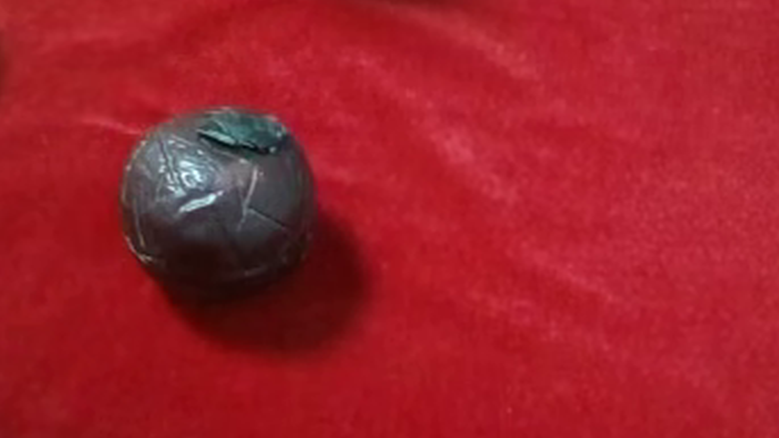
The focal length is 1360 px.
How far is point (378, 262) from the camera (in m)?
0.439
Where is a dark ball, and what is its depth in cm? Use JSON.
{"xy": [214, 203], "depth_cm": 39.1}
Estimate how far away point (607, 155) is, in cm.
47.4
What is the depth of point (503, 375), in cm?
41.5
